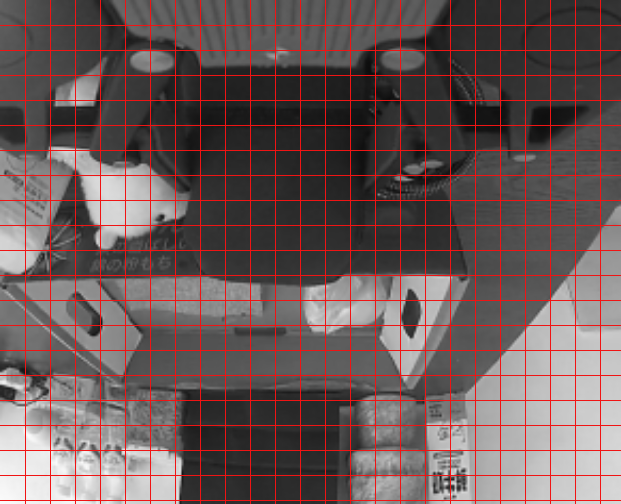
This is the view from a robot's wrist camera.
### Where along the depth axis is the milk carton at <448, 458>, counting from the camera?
62.3 centimetres

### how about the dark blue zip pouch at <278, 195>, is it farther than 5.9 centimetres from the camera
yep

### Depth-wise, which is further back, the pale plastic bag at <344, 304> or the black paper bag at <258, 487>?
the black paper bag

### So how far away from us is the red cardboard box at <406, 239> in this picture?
25.7 centimetres

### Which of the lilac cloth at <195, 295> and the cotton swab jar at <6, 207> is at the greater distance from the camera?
the lilac cloth

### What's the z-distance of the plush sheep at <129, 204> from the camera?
22.2 centimetres

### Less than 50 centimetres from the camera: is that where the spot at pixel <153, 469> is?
nope

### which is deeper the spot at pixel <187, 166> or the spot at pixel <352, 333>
the spot at pixel <352, 333>

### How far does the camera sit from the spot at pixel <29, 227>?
21.0 centimetres

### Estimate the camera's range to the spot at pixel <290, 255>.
14.6 centimetres

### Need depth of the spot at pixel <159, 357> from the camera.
45.9 centimetres

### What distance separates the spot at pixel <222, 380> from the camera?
44.2 centimetres

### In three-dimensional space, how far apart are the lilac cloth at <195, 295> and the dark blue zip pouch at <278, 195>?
28.3 centimetres

